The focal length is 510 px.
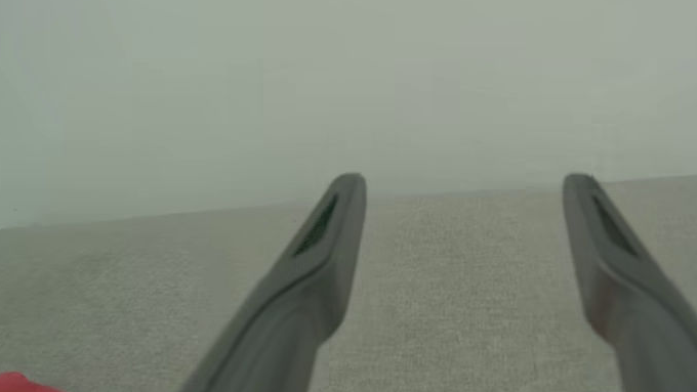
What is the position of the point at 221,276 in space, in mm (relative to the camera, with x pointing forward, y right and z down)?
(421, -95, 61)

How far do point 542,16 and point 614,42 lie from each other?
0.09 metres

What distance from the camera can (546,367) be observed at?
0.858ft

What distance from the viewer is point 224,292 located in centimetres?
40.0

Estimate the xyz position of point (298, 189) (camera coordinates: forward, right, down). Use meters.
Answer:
(0.752, -0.069, -0.012)

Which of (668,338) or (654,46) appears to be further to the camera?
(654,46)

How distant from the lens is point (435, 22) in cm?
59.0

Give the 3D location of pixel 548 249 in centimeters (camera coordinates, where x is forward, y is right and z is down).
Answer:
(35.2, 14.6, 3.9)

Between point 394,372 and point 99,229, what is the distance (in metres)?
0.42

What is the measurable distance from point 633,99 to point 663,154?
8.7 centimetres

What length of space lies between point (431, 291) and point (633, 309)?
0.28 m

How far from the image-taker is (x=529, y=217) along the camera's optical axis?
40.3 centimetres

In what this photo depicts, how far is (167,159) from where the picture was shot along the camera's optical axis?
2.587 feet

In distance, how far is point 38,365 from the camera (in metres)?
0.37

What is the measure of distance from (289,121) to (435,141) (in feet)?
0.65

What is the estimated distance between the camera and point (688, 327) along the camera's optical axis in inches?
2.50

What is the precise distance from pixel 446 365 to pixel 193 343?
6.58 inches

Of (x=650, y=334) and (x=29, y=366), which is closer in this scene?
(x=650, y=334)

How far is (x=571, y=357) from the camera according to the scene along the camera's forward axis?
0.26m

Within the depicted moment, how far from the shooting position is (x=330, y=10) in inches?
24.48

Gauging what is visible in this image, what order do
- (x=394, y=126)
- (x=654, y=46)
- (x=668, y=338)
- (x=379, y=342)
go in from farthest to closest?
(x=394, y=126) > (x=654, y=46) > (x=379, y=342) > (x=668, y=338)

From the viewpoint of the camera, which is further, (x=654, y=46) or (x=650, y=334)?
(x=654, y=46)

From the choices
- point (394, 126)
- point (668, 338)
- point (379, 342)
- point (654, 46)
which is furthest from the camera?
point (394, 126)
